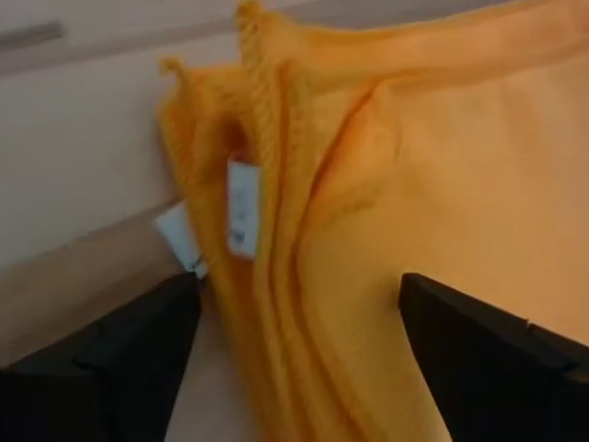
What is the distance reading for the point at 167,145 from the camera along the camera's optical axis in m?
0.099

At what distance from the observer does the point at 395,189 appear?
0.118 meters

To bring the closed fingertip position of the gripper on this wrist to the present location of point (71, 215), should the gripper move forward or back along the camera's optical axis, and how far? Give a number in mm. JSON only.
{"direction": "back", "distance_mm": 20}

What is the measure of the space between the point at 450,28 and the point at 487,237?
0.072 m

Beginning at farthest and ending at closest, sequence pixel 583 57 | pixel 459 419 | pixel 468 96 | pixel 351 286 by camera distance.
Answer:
pixel 583 57
pixel 468 96
pixel 351 286
pixel 459 419

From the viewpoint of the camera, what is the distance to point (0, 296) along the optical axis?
0.081m

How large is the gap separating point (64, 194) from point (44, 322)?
0.096 feet

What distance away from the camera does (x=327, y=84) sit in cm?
10.7

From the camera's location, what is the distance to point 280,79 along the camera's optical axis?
0.095 metres

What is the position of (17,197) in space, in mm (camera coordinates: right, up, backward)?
(-62, 5, -84)

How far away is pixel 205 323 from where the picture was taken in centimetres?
10.2

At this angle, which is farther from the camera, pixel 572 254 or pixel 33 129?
pixel 572 254

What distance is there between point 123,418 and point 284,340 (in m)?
0.043

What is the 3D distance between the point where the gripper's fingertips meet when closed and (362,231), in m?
0.024

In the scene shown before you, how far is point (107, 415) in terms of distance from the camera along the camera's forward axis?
59 millimetres

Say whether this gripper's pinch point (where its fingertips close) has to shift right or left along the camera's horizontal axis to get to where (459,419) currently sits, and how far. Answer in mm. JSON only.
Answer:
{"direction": "right", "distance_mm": 31}

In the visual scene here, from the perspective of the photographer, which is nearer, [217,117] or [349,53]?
[217,117]

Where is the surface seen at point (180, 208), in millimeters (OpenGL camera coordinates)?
(-29, 3, -100)

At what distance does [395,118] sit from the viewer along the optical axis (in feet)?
0.393

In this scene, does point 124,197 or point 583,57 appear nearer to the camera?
point 124,197

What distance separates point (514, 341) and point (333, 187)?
5.4 cm

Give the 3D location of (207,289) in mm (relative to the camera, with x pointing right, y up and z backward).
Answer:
(-23, -18, -103)

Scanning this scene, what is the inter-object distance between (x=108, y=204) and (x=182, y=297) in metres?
0.029

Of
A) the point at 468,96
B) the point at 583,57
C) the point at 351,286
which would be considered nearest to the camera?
the point at 351,286

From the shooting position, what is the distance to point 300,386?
0.324 feet

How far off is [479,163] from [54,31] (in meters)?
0.128

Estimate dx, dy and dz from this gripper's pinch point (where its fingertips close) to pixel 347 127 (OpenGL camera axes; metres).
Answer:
(0.012, 0.046, -0.001)
